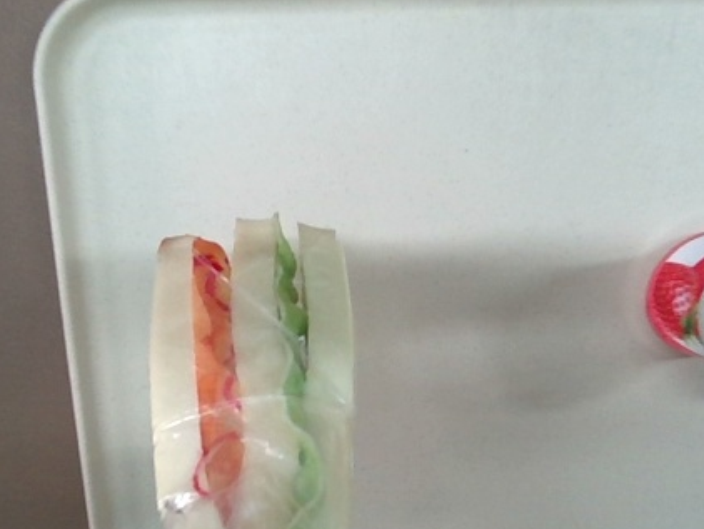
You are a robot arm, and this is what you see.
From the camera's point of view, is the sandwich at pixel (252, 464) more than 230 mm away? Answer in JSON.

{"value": false}

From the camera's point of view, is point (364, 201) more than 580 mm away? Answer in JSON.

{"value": false}

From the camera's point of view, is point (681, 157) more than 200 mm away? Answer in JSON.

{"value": true}

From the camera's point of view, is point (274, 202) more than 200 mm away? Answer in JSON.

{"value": true}

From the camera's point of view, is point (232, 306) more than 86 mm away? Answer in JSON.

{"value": true}

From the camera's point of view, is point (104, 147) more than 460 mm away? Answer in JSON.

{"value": false}

